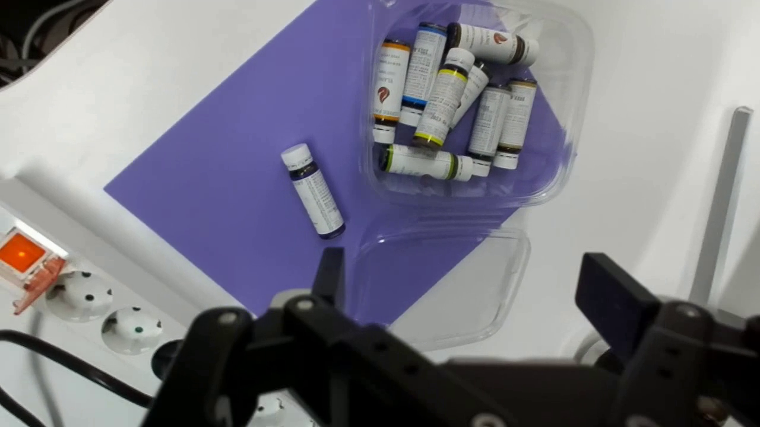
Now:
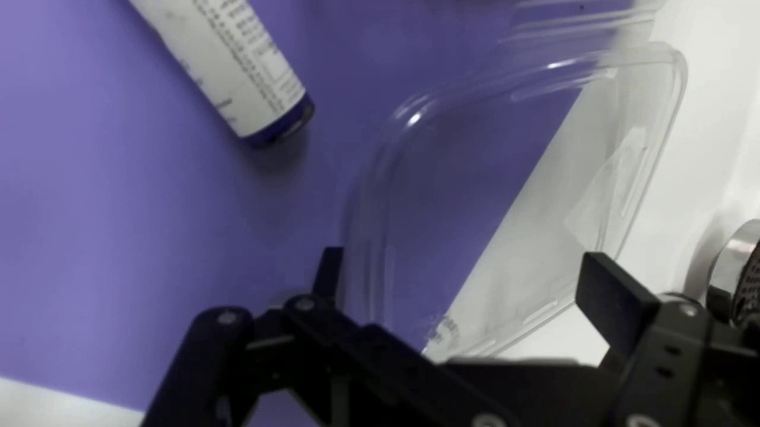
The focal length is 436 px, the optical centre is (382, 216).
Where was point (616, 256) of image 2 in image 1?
[508, 325]
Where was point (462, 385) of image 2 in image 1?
on the gripper
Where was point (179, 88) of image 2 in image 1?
[302, 210]
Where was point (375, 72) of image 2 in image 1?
[377, 213]
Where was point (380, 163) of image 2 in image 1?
[372, 248]
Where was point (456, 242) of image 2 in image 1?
[403, 290]
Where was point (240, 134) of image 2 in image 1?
[318, 233]
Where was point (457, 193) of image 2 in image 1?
[408, 268]
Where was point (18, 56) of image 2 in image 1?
[261, 196]
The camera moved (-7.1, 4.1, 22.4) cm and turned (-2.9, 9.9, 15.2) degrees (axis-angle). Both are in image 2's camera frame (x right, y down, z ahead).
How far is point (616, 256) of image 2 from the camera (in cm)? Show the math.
In image 1: (508, 325)
Lens distortion: small
With the camera's turn undone = (508, 325) rotated by (2.9, -9.9, -15.2) degrees = (449, 273)
Disparity in x = 449 - 616 = -167 px
Pixels from centre = 449 - 382 = 67 px
Depth = (focal length * move right - pixels from centre * move ahead) / disparity = (436 * (-7.1) - 67 * 22.4) / (-167) = (-3095.6 - 1500.8) / (-167) = -4596.4 / (-167) = 27.5 cm
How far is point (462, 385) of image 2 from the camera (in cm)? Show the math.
In image 1: it moves with the camera, so can't triangulate
Estimated depth ~ 7.8 cm
